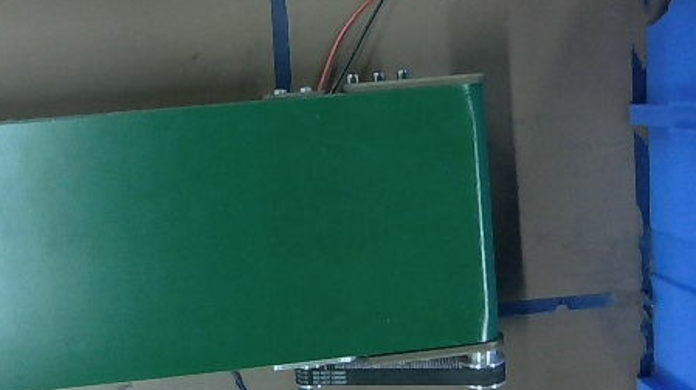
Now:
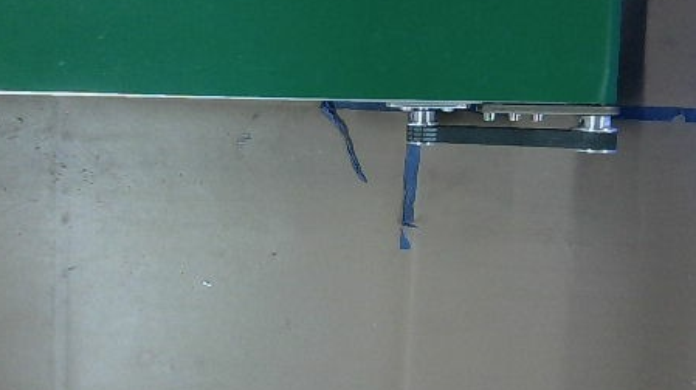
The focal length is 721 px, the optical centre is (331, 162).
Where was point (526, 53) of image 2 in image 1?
[405, 302]
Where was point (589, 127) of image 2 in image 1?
[477, 364]
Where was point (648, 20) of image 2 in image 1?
[521, 218]
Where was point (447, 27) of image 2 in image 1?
[322, 286]
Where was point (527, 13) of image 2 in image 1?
[402, 262]
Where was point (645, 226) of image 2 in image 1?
out of view
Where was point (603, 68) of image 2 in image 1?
[483, 308]
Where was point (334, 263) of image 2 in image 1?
out of view
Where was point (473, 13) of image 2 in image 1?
[347, 268]
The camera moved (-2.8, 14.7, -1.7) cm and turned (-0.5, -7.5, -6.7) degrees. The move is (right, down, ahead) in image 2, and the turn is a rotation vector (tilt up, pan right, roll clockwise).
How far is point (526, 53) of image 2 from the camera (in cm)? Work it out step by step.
In image 1: (405, 302)
Lens distortion: small
Corrected for the turn = (405, 302) rotated by (0.5, 7.5, 6.7) degrees = (485, 312)
Disparity in y = 312 − 53 = 259 px
Pixels from centre = 312 − 162 = 150 px
Depth = (focal length × move down − pixels from centre × move ahead) / disparity = (721 × 14.7 − 150 × (-1.7)) / 259 = (10598.7 − (-255)) / 259 = 10853.7 / 259 = 41.9 cm
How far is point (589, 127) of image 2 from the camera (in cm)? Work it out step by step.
In image 1: (477, 364)
Lens distortion: small
Corrected for the turn = (477, 364) rotated by (0.5, 7.5, 6.7) degrees = (552, 386)
Disparity in y = 386 − 127 = 259 px
Pixels from centre = 386 − 162 = 224 px
Depth = (focal length × move down − pixels from centre × move ahead) / disparity = (721 × 14.7 − 224 × (-1.7)) / 259 = (10598.7 − (-380.8)) / 259 = 10979.5 / 259 = 42.4 cm
